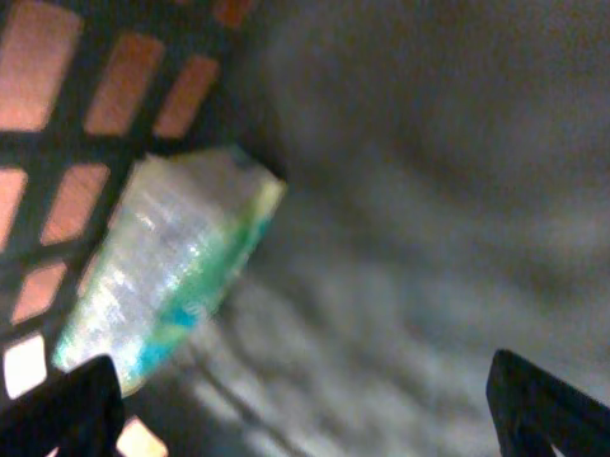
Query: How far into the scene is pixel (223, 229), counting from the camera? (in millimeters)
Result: about 106 mm
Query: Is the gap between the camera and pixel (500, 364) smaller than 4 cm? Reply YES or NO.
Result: NO
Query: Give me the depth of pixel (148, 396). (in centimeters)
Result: about 18.2 cm
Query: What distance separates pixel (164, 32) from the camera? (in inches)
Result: about 4.0 in
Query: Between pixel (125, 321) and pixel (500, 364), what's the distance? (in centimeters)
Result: about 9.6 cm
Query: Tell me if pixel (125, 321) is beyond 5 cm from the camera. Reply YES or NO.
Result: YES
